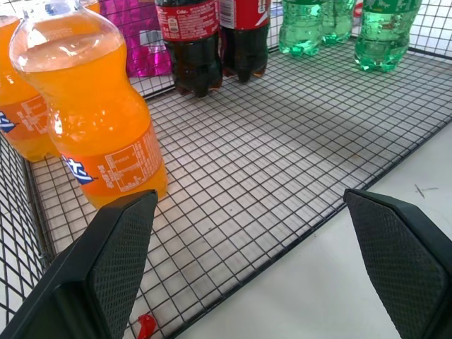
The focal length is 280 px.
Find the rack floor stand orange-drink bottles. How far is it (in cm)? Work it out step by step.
Position in the image: (92, 120)
Endpoints: (49, 126), (130, 84)
Size in the image = √((130 - 49)² + (126 - 84)²) = 91 px
Actual size ≈ 5.4 cm
Distance = focal length × actual size / size in the image = 280 × 5.4 / 91 = 16.6 cm
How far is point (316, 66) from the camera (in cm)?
39.7
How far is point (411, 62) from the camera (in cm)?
37.3
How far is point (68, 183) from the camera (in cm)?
25.1
